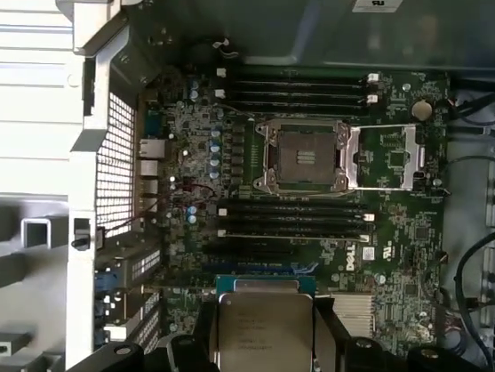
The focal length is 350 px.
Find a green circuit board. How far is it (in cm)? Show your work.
Position in the image: (383, 263)
Endpoints: (169, 203), (442, 214)
Apparent size = √((442 - 169)² + (214 - 203)²) = 273 px
Real size ≈ 28.0 cm
Distance = focal length · real size / apparent size = 350 · 28.0 / 273 = 35.9 cm
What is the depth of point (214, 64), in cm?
34.9
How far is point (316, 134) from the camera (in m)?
0.35
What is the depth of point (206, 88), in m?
0.35
